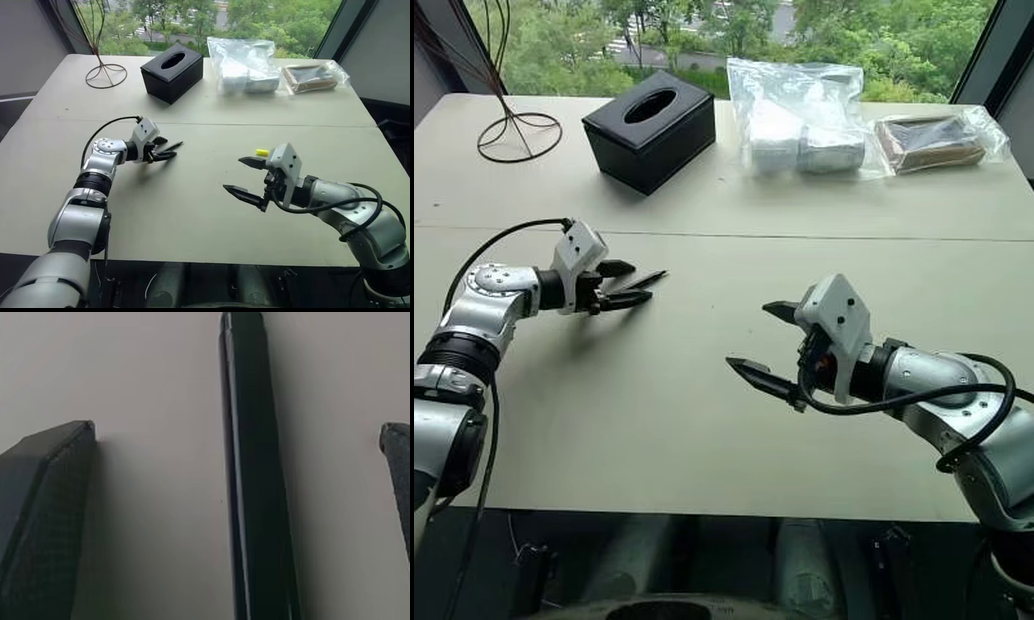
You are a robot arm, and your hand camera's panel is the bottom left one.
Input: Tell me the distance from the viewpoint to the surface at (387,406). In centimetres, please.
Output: 10.9 centimetres from the camera.
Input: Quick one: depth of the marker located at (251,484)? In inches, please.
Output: That's 3.7 inches.
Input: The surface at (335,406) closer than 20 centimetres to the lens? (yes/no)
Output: yes
